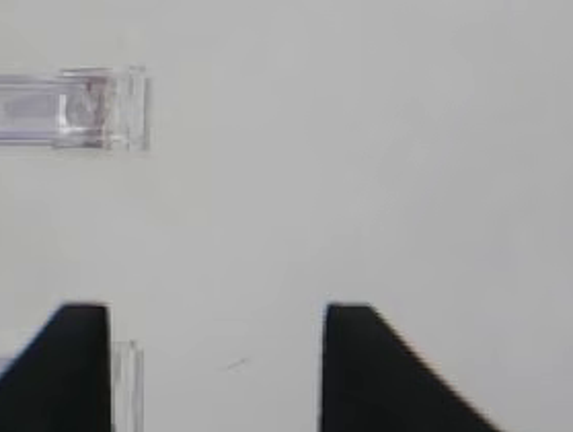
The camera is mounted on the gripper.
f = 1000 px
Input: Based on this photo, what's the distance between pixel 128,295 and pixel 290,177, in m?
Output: They're about 0.081 m apart.
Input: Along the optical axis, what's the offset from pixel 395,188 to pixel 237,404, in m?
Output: -0.057 m.
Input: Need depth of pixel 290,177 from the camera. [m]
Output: It's roughly 0.395 m from the lens.
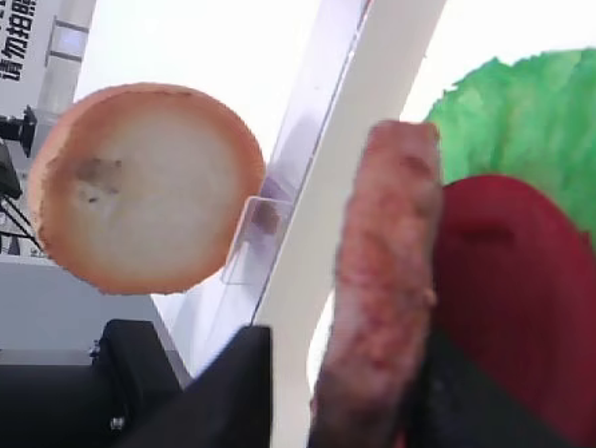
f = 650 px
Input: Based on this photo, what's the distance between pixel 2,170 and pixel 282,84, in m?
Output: They're about 0.860 m apart.
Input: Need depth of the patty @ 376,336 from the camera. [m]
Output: It's roughly 0.096 m from the lens.
